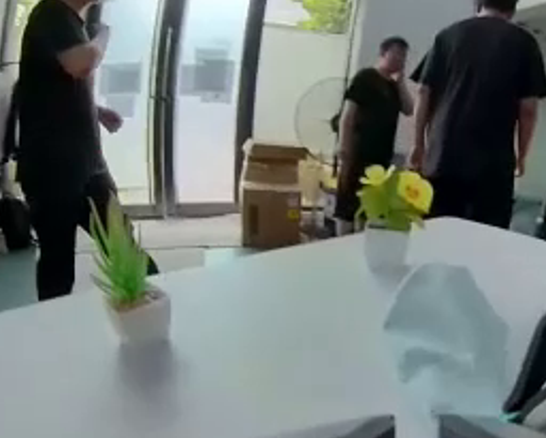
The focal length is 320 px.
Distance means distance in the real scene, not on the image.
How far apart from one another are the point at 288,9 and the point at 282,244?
90.75 inches

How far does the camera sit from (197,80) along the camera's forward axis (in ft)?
10.512

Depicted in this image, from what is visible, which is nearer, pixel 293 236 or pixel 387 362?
pixel 387 362

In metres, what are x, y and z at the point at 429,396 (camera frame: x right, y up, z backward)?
(0.108, -0.134, -0.197)

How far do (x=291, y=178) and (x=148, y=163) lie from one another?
56.80 inches

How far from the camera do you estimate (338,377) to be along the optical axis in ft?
0.830

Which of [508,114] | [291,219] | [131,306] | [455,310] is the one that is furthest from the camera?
[291,219]

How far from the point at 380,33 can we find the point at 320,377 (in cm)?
337.3

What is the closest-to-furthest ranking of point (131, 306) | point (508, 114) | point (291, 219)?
point (131, 306), point (508, 114), point (291, 219)

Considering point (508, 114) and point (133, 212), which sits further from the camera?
point (133, 212)

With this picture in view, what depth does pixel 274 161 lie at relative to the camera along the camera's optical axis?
2933 millimetres

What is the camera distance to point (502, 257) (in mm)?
502

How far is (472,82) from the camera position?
109.6 centimetres

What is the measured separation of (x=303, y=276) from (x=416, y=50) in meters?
3.266

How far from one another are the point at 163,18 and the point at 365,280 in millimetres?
3431

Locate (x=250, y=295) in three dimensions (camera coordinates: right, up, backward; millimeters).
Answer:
(-30, -92, -405)

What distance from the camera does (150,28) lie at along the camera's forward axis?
3.026 m

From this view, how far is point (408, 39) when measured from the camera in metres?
2.839

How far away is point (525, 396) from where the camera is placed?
0.143m

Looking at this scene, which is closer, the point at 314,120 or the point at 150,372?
the point at 150,372

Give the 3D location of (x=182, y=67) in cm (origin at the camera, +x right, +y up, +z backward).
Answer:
(-91.8, 141.1, -316.3)

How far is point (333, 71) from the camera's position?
127.71 inches

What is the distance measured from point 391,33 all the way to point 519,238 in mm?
2937
